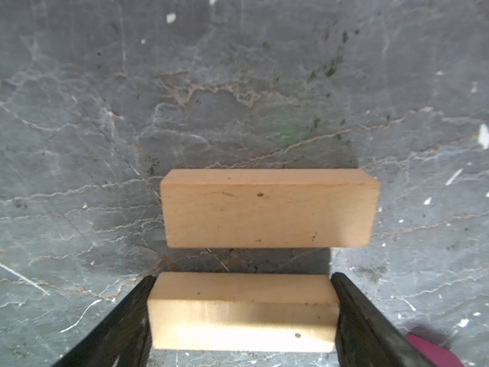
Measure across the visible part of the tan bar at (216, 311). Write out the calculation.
True size: about 7.2 cm
Edge pixels: (148, 310), (339, 314)
Size in pixels = sqrt((339 - 148)^2 + (314 - 310)^2) = 191 px
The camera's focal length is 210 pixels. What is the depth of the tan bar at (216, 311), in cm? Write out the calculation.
Depth = focal length * true size / size in pixels = 210 * 7.2 / 191 = 7.9 cm
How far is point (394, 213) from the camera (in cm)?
9.2
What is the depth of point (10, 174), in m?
0.085
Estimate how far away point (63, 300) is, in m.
0.105
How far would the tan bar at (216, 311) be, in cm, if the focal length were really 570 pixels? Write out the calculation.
Depth = focal length * true size / size in pixels = 570 * 7.2 / 191 = 21.5 cm
